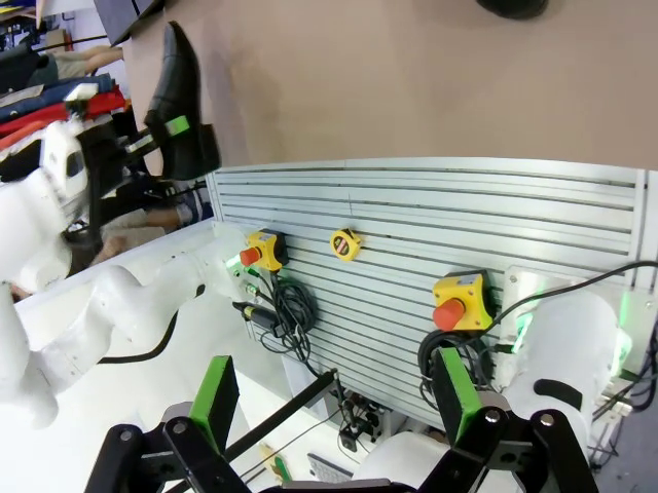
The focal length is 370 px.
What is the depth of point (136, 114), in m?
0.877
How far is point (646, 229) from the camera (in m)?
0.349
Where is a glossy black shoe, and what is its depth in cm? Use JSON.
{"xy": [190, 153], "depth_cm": 54.1}
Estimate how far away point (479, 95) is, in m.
0.323
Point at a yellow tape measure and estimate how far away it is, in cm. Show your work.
Position in the image: (345, 243)
Edge pixels: (345, 229), (345, 260)
Apparent size = 260 - 229 = 31 px
True size ≈ 6.0 cm
Distance from the camera = focal length × true size / apparent size = 370 × 6.0 / 31 = 71.6 cm
